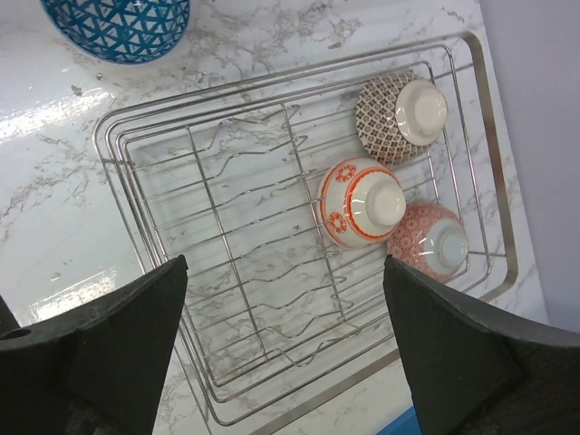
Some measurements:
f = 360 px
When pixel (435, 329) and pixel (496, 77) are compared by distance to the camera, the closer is pixel (435, 329).
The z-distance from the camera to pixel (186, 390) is 40.4 cm.
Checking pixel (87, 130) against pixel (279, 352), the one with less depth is pixel (87, 130).
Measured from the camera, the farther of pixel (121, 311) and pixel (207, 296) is pixel (207, 296).
